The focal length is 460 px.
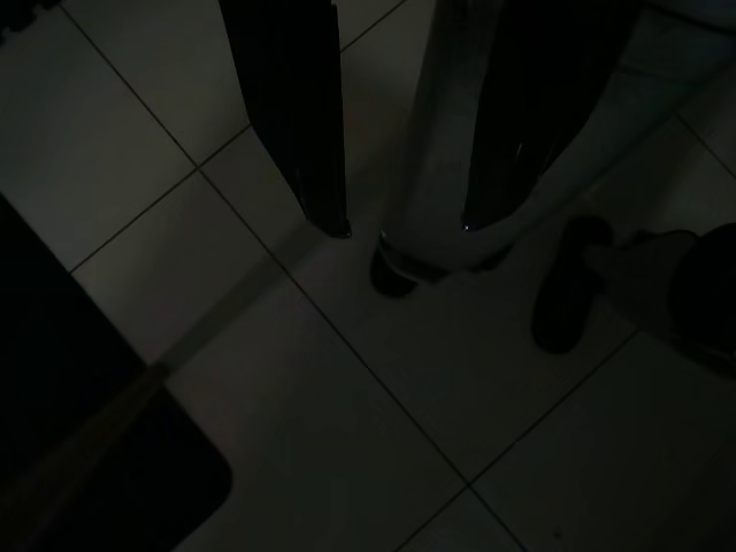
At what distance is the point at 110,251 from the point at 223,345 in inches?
8.85

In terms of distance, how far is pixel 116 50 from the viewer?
27.50 inches

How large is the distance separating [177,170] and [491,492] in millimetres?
673

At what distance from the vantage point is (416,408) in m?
0.673

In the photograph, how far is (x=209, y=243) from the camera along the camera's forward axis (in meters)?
0.677

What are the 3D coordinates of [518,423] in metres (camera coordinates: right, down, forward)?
(0.222, 0.209, 0.671)

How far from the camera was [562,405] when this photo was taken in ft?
2.180

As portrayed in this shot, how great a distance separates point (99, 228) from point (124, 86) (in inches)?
8.75

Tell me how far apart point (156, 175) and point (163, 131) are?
68 mm

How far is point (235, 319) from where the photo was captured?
2.202 feet

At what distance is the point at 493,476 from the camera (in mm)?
665

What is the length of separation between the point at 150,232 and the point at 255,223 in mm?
161

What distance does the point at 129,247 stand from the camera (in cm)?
68.1

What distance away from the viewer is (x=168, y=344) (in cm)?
67.2

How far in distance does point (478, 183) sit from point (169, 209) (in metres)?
0.679

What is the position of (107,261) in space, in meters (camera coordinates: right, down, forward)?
(-0.394, -0.032, 0.681)

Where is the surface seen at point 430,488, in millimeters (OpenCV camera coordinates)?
(92, 304, 670)

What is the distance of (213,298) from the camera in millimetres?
673
